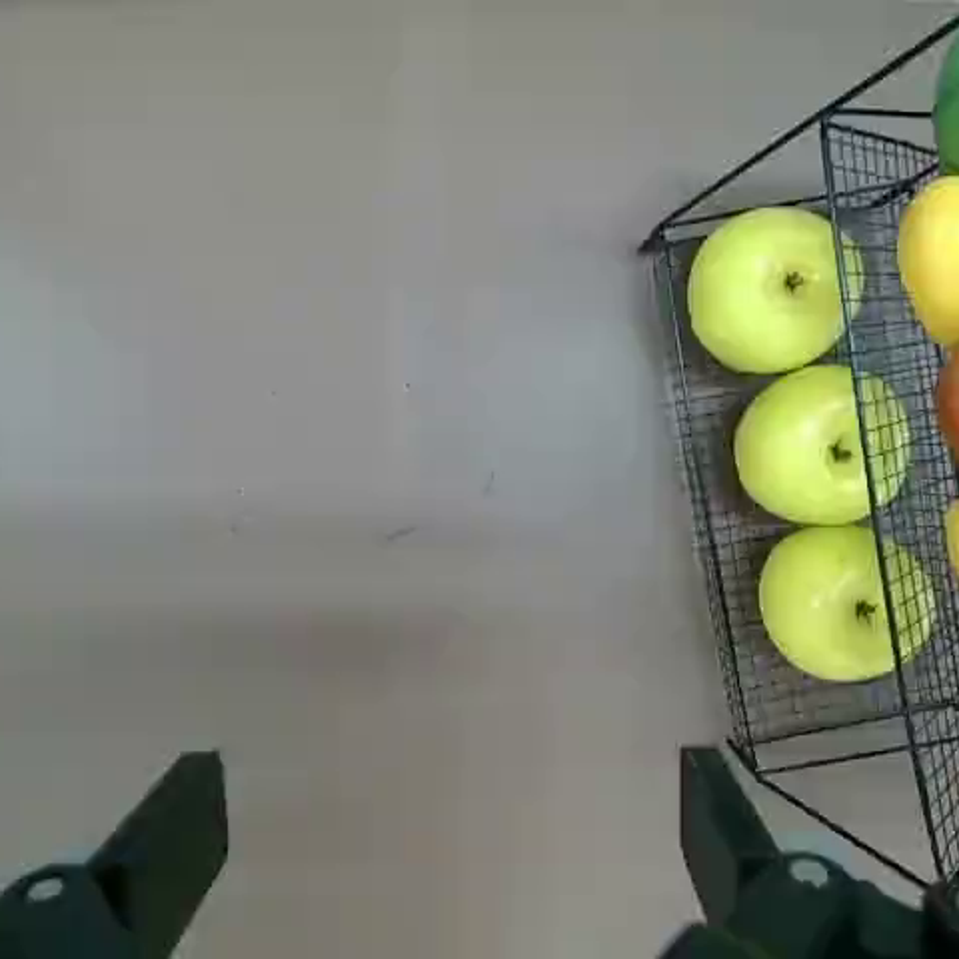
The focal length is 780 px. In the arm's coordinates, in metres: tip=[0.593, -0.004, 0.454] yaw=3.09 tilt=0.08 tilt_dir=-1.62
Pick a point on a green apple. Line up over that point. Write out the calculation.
Green apple: pixel (764, 290)
Where the gripper would land: (493, 531)
Gap right in the picture ≈ 0.175 m
Gap up in the picture ≈ 0.160 m
Picture right, in the arm's axes = (cos(yaw), sin(yaw)) = (cos(3.09), sin(3.09)) = (-0.999, 0.052)
Picture up, in the arm's axes = (-sin(yaw), cos(yaw)) = (-0.052, -0.999)
Move = gap right * picture right + gap up * picture up = 0.175 * (-0.999, 0.052) + 0.160 * (-0.052, -0.999) = (-0.183, -0.151) m
Goal = tip + move = (0.593, -0.004) + (-0.183, -0.151) = (0.410, -0.155) m
Distance to move = sqrt((-0.183)^2 + (-0.151)^2) = 0.237 m
Lined up already (within 0.02 m)? 0.237 >= 0.02, so no
